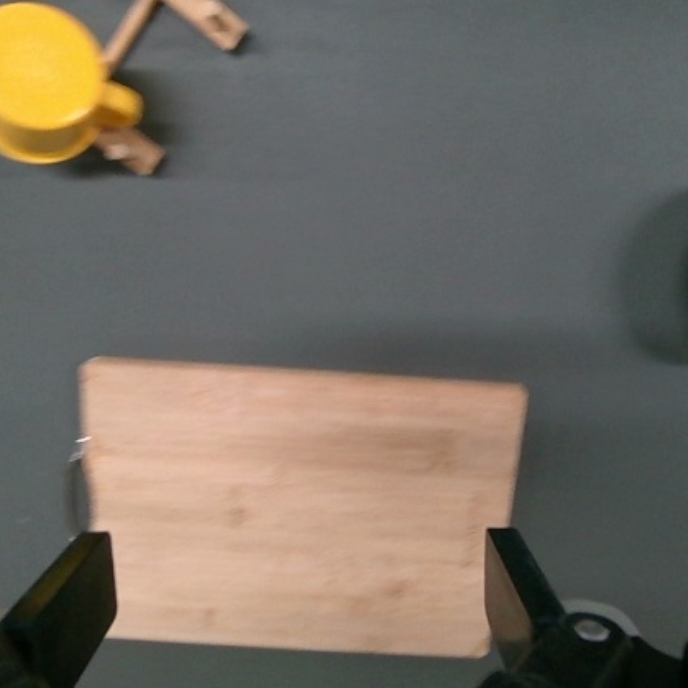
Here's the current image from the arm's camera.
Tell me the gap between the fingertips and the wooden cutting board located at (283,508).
Distance is 348 millimeters.

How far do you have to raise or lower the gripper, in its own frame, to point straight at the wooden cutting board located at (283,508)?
It's 107 millimeters down in the gripper's frame.

